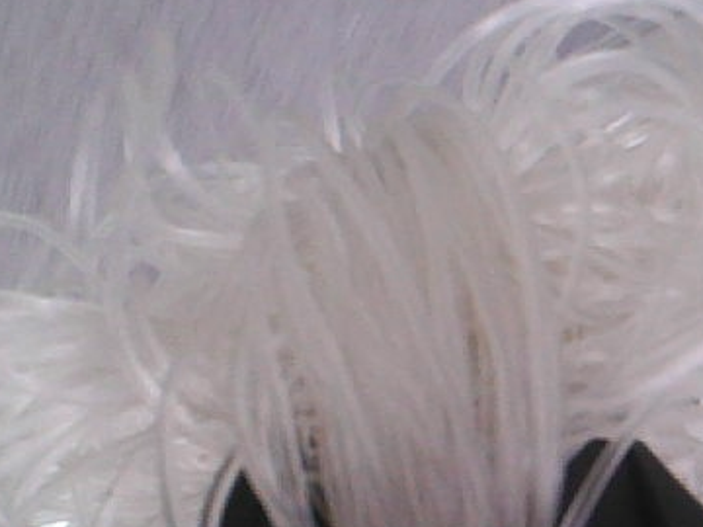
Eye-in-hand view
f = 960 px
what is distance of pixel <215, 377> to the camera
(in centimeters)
17.5 centimeters.
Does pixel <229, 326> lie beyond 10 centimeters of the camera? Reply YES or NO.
YES.
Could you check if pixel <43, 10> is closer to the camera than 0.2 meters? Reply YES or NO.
NO.
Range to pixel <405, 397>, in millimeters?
106 millimeters.
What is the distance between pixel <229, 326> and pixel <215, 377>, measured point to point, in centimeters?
1.0 centimeters.
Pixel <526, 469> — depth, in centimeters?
10.2 centimeters.
